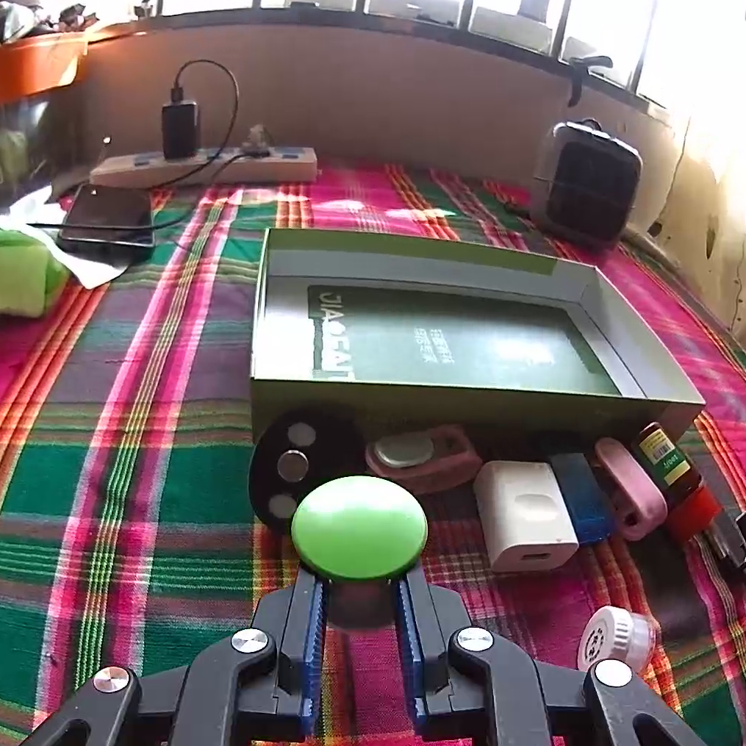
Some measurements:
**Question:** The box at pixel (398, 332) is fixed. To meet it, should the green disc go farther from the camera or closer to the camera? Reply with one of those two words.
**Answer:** farther

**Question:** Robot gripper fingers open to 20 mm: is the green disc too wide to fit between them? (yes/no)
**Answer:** yes

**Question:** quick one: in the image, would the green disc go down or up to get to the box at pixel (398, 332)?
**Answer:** up

